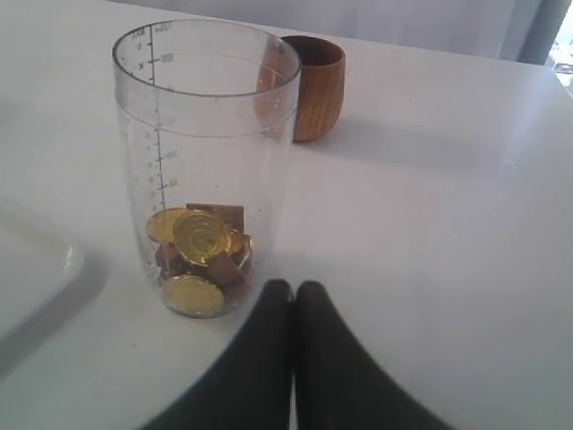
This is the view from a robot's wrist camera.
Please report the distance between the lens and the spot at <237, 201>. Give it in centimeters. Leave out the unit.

25

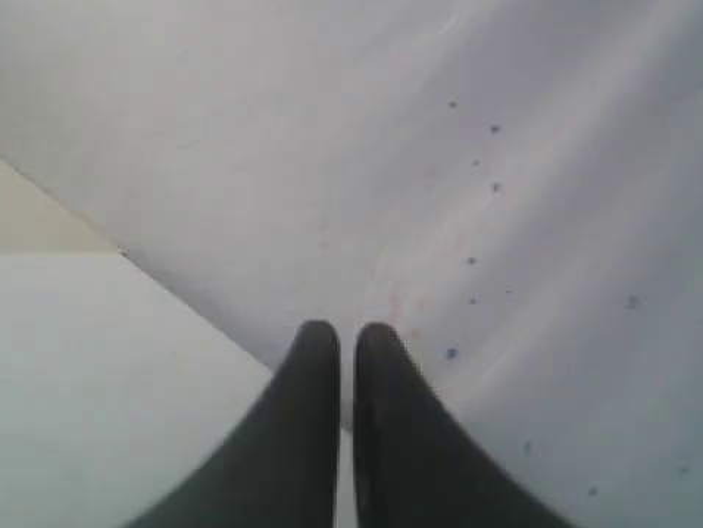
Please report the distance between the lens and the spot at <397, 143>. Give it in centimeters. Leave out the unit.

77

